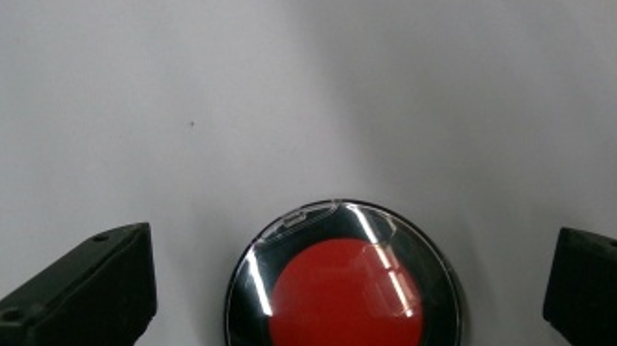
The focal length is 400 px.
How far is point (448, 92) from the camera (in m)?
0.125
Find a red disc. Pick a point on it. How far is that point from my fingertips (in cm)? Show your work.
Where the fingertips would meet: pixel (340, 229), depth ≈ 11.2 cm
Red disc: pixel (345, 321), depth ≈ 10.6 cm
Ahead = object depth - fingertip depth = 10.6 - 11.2 = -0.6 cm
Right of the fingertips ≈ 0.1 cm
Down from the fingertips ≈ 2.4 cm
Total distance = √(ahead² + right² + down²) = √((-0.6)² + 0.1² + 2.4²) = 2.5 cm
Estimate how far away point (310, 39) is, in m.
0.129
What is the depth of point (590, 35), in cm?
12.8
